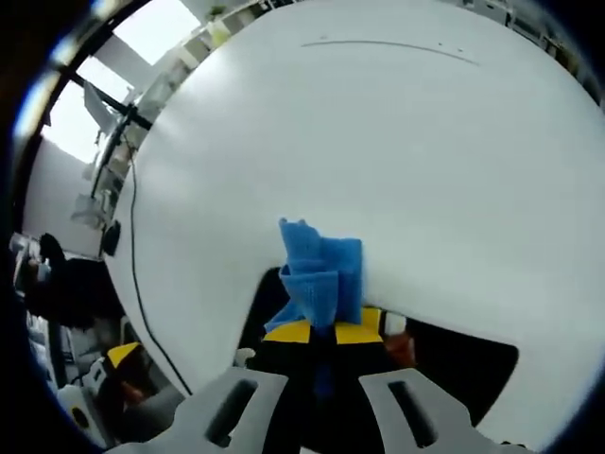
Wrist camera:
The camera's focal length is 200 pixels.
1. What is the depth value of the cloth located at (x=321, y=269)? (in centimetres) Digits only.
10.1
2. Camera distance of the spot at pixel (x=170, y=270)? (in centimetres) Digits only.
20.2
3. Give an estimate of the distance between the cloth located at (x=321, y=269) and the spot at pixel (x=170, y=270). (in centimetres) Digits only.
21.2
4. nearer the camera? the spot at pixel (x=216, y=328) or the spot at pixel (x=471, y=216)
spot at pixel (x=471, y=216)
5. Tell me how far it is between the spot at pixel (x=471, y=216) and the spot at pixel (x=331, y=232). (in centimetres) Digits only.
11.3
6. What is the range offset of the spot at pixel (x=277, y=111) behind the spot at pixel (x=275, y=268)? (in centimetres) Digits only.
4.8
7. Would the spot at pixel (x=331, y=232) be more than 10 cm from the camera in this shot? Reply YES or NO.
YES
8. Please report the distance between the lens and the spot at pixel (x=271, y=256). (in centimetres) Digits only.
16.1
